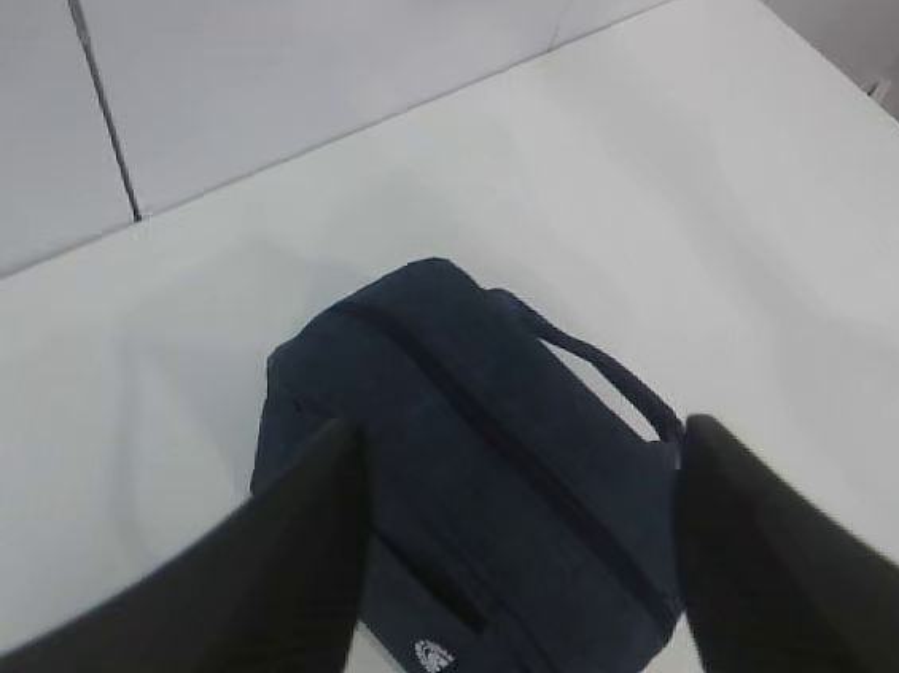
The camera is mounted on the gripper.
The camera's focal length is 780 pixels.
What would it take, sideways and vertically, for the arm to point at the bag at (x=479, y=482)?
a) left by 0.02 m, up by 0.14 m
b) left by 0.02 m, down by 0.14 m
b)
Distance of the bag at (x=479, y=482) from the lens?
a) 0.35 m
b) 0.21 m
a)
